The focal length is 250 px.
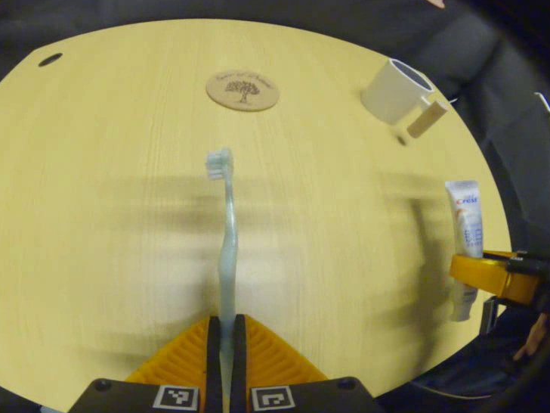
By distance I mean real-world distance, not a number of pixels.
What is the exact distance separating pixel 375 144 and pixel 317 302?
0.839 ft

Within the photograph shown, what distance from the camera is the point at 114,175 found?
0.665 ft

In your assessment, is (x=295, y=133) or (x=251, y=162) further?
(x=295, y=133)

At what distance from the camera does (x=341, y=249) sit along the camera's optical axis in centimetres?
24.3

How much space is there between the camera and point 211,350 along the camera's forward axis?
9.4cm

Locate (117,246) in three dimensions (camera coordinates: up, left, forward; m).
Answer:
(-0.039, 0.139, 0.180)

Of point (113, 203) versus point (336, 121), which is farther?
point (336, 121)

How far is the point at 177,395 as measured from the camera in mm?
49

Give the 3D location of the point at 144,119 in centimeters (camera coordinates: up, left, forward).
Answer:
(12.0, 14.6, 23.6)

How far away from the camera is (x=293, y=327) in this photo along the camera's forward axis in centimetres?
19.9

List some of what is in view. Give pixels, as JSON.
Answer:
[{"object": "toothbrush", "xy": [226, 247]}]

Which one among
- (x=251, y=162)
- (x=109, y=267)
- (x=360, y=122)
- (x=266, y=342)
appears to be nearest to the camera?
(x=266, y=342)

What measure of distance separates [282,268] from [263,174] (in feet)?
0.356

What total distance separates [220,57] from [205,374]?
432mm

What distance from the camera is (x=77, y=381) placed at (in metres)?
0.111

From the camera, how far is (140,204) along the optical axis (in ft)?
0.657

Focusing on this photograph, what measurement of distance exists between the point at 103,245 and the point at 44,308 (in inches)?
4.10

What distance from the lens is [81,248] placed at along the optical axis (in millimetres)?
167
